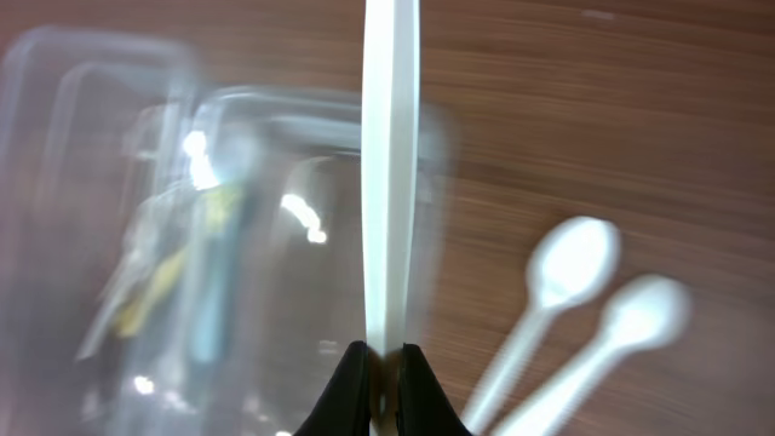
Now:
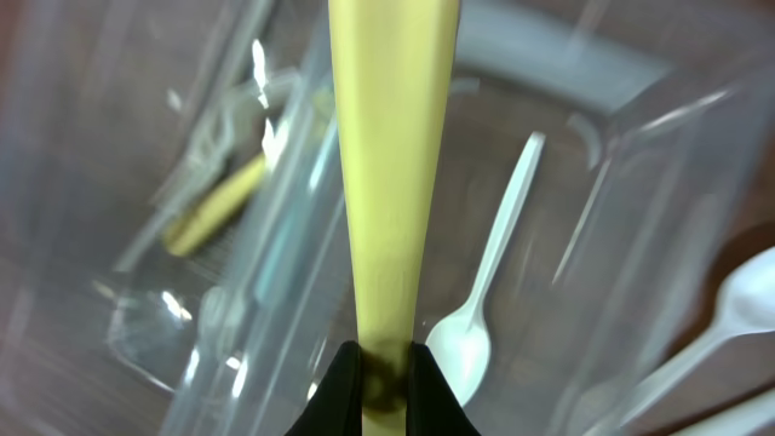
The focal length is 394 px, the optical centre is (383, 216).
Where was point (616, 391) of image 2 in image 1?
[480, 373]
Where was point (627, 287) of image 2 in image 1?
[468, 288]
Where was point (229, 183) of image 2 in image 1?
[160, 269]
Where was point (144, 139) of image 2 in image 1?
[91, 248]
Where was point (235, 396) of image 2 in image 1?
out of view
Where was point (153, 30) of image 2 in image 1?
[87, 164]
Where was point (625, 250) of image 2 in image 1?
[460, 259]
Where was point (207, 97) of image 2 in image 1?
[134, 206]
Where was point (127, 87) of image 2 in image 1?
[73, 211]
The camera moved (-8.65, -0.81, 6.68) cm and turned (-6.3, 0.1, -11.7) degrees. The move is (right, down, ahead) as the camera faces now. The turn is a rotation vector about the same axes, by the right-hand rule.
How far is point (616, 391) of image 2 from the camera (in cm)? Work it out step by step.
Same point in image 1: (480, 373)
Lens distortion: small
With the camera's turn undone = (480, 373) rotated by (6.3, -0.1, 11.7) degrees = (447, 340)
Shift in x = 447 - 616 = -169 px
Pixels from centre = 447 - 383 = 64 px
Depth = (focal length * move right - pixels from centre * move ahead) / shift = (394 * (-8.65) - 64 * 6.68) / (-169) = (-3408.1 - 427.52) / (-169) = -3835.62 / (-169) = 22.7 cm
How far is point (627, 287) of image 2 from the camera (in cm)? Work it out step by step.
Same point in image 1: (468, 288)
Lens distortion: small
With the camera's turn undone = (468, 288) rotated by (6.3, -0.1, 11.7) degrees = (454, 260)
Shift in x = 454 - 627 = -173 px
Pixels from centre = 454 - 383 = 71 px
Depth = (focal length * move right - pixels from centre * move ahead) / shift = (394 * (-8.65) - 71 * 6.68) / (-173) = (-3408.1 - 474.28) / (-173) = -3882.38 / (-173) = 22.4 cm
